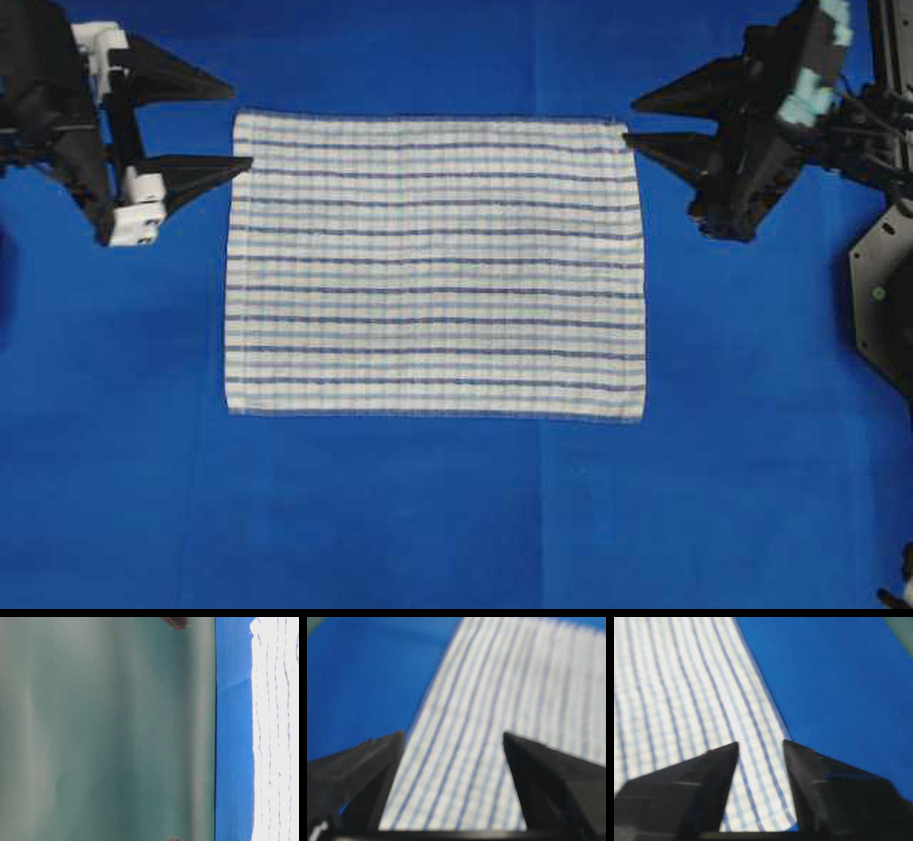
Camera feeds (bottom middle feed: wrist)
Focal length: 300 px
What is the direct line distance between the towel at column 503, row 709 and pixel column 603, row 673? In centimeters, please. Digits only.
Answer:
15.1
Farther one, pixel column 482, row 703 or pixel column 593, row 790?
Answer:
pixel column 482, row 703
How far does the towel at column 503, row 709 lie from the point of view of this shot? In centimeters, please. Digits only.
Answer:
35.4
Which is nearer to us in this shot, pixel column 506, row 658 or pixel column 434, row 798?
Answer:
pixel column 434, row 798
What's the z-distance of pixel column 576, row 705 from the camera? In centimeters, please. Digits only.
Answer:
36.3
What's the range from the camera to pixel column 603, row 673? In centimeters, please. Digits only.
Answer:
39.6
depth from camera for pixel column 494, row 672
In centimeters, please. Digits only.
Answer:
38.6
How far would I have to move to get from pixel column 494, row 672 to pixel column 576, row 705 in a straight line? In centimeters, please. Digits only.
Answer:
10.7
